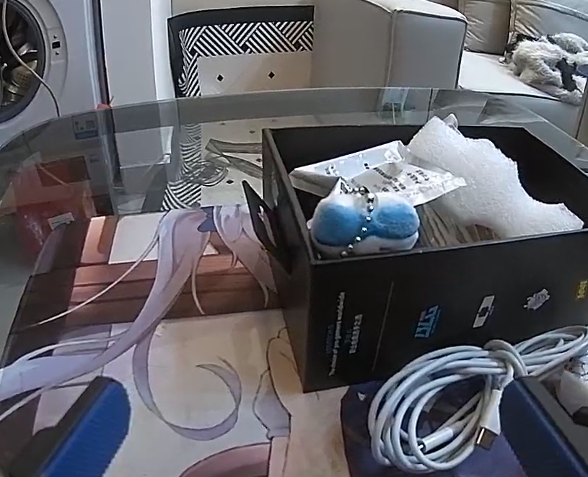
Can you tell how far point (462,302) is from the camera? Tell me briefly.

Measured from the camera, point (462,302) is 173 millimeters away.

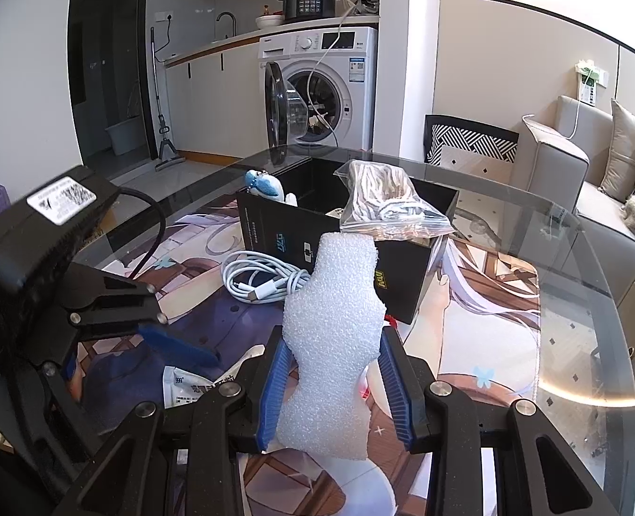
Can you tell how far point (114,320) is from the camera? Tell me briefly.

Measured from the camera, point (114,320) is 144 millimeters away.

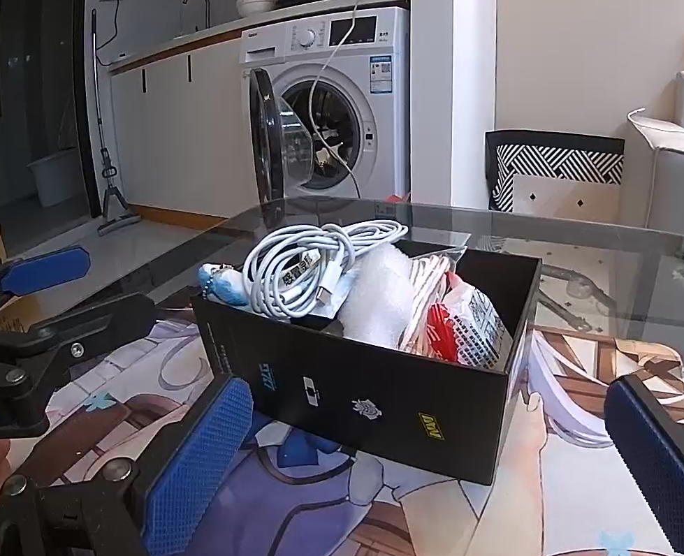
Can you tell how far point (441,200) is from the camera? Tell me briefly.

Measured from the camera, point (441,200) is 1222 millimeters away.

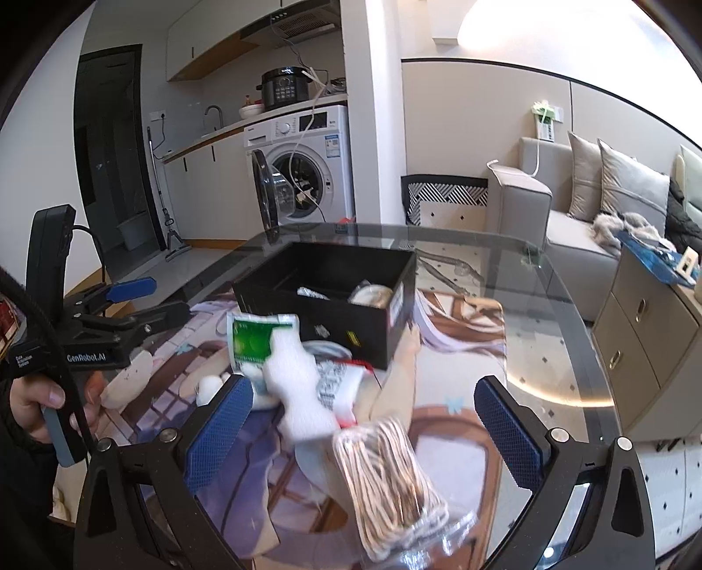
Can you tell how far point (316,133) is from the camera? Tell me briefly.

Measured from the camera, point (316,133) is 1051 millimeters away.

